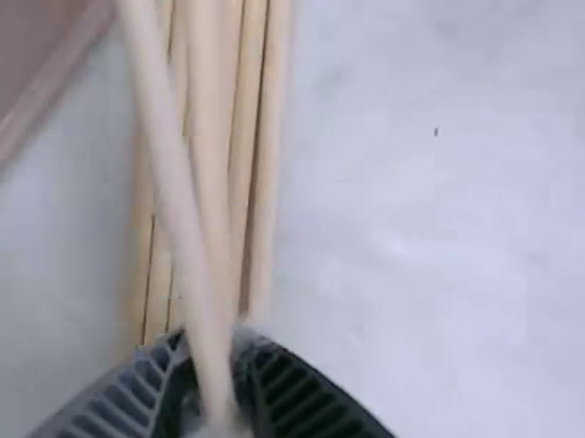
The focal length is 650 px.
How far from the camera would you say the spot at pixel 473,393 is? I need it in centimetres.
The depth is 17.1 centimetres.
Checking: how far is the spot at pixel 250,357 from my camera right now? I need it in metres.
Somewhere near 0.122 metres.
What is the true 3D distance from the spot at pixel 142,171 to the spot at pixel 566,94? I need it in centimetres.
Around 10.4 centimetres, point to point.
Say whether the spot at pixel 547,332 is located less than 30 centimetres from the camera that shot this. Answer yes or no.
Yes
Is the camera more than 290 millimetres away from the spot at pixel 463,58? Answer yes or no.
No
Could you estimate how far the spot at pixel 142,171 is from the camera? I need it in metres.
0.169 metres from the camera.
